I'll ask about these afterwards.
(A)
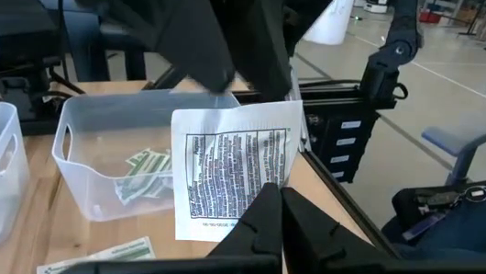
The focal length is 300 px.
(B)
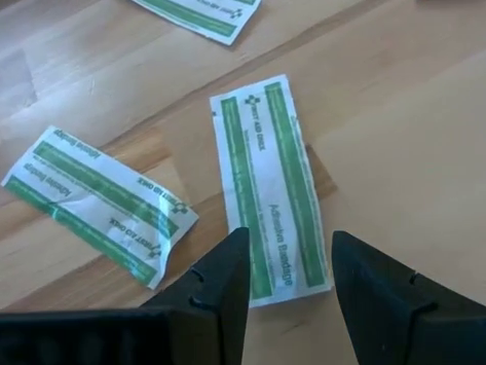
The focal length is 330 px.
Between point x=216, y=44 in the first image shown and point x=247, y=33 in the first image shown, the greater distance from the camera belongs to point x=247, y=33 in the first image shown.
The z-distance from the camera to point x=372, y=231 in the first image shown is 31.5 cm.
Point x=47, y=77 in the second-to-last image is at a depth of 42.0 cm.
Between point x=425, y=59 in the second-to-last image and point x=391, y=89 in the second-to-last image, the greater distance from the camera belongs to point x=425, y=59 in the second-to-last image.
